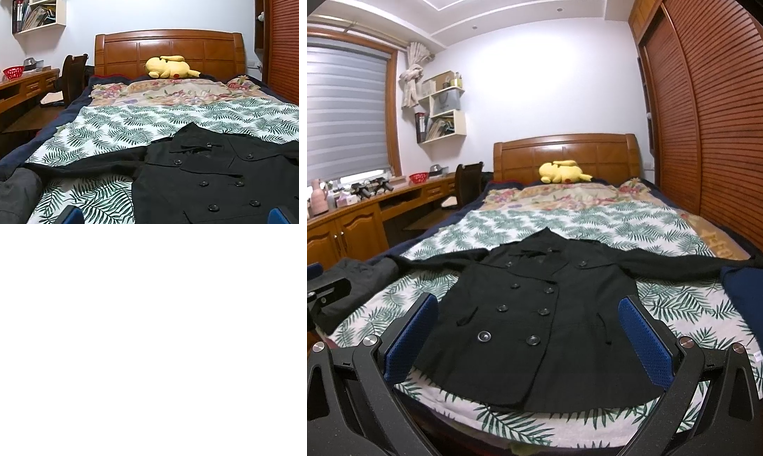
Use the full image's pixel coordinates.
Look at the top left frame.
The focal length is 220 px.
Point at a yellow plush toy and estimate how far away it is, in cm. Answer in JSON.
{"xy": [170, 67], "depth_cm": 180.5}
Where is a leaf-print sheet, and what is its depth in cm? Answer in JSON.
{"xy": [94, 193], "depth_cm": 49.4}
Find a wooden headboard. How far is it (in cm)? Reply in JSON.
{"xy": [168, 45], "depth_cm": 193.4}
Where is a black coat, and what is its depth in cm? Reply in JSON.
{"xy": [225, 203], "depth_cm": 45.1}
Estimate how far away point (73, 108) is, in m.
1.193
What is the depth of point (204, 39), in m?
1.960
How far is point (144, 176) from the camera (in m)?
0.526
